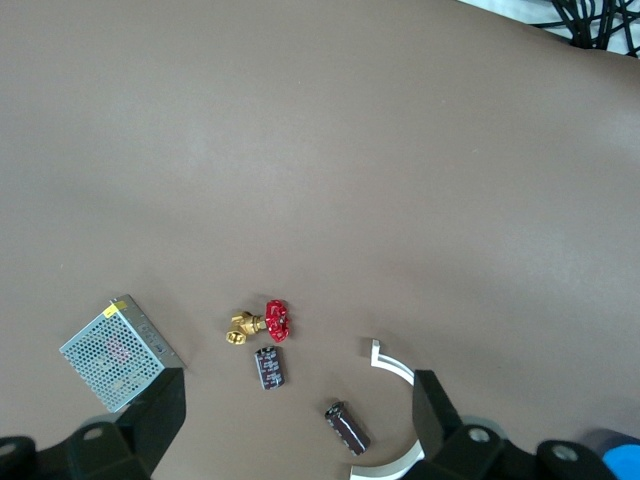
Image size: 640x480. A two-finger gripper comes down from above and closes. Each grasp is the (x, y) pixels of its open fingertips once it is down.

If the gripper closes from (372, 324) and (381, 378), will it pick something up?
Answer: Yes

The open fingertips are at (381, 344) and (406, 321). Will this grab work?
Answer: No

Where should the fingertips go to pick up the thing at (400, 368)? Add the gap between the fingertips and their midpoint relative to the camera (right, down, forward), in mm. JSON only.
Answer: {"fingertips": [[373, 370], [395, 349]], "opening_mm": 39, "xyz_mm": [78, 147, 490]}

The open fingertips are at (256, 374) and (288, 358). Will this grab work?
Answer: Yes

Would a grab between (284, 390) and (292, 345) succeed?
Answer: No

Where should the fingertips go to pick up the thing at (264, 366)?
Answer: [[254, 368], [289, 361]]

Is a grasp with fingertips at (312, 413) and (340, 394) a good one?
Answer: No

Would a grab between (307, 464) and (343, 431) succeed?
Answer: No

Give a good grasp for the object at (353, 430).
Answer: [[333, 432], [362, 413]]

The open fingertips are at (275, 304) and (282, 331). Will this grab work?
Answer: No

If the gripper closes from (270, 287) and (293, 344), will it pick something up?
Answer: Yes

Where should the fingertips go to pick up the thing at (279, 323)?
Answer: [[271, 283], [285, 351]]

